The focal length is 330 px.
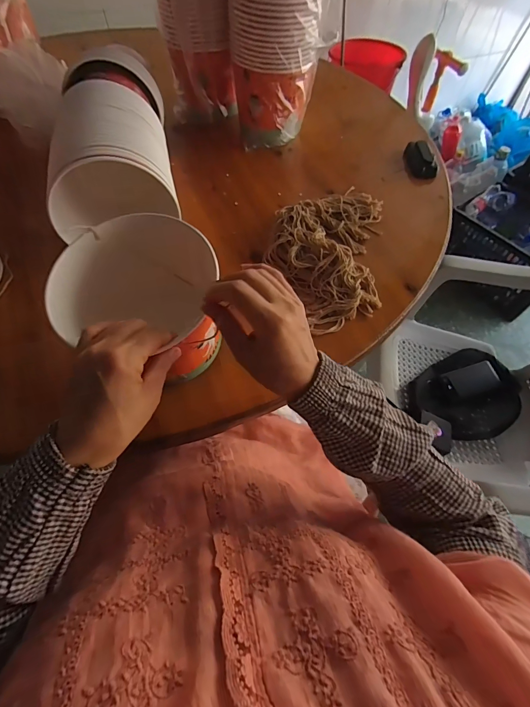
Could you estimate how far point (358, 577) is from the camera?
24.4cm

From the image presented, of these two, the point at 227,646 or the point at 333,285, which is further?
the point at 333,285

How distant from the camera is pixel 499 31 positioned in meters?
1.809

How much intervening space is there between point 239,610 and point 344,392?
0.178m

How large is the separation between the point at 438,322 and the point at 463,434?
2.552ft

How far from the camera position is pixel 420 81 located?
1294 millimetres

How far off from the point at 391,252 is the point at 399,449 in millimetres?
375

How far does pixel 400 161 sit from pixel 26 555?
868 mm

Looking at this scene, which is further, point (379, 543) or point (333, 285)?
point (333, 285)

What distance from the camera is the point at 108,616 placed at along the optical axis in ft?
0.699

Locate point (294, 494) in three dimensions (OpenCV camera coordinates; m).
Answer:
(0.034, 0.166, 0.393)

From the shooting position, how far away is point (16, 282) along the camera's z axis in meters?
0.499

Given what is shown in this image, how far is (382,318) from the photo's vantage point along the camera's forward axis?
480 mm

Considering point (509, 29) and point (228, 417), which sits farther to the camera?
point (509, 29)

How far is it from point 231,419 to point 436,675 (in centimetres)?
27.1

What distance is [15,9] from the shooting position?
714 millimetres

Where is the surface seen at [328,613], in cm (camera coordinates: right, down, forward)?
(4.1, 16.9, 21.8)

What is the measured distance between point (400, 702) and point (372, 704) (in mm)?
16

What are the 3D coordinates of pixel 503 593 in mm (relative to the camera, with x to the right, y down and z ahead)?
(177, 178, 250)

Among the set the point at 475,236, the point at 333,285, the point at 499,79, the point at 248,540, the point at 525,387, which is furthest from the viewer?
the point at 499,79

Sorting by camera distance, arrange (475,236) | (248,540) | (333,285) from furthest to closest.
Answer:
(475,236)
(333,285)
(248,540)

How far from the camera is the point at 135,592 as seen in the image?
23.2 centimetres

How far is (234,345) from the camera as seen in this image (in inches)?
11.30
